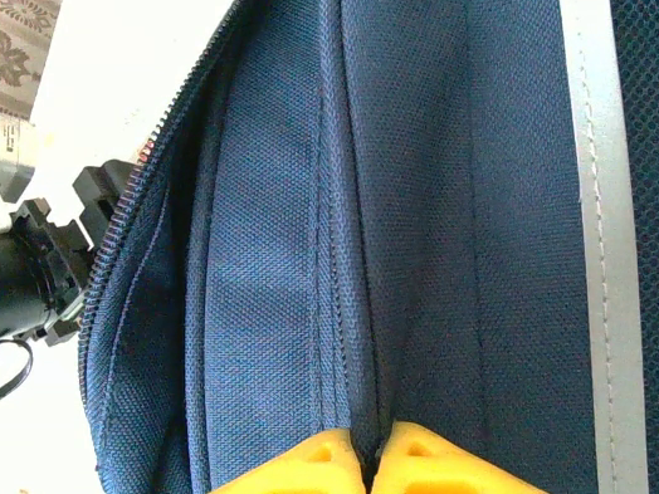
[request] From this vantage point, how far off is the point at (538, 301)?
a) 106mm
b) 62mm
c) 183mm
d) 36mm
[reply] a
[request] From this vantage point, how far off is the point at (79, 60)?
a) 1181mm
b) 135mm
c) 573mm
d) 278mm
[reply] c
[request] From this vantage point, how far off is the point at (252, 390)?
a) 237mm
b) 113mm
c) 54mm
d) 26mm
[reply] b
[request] From this vantage point, how far off is the point at (375, 254)?
a) 175mm
b) 92mm
c) 49mm
[reply] b
[request] From this vantage point, how far off is the point at (493, 475)?
a) 35mm
b) 133mm
c) 68mm
d) 260mm
[reply] c
[request] From this vantage point, how far off is the point at (293, 73)?
a) 119mm
b) 216mm
[reply] a
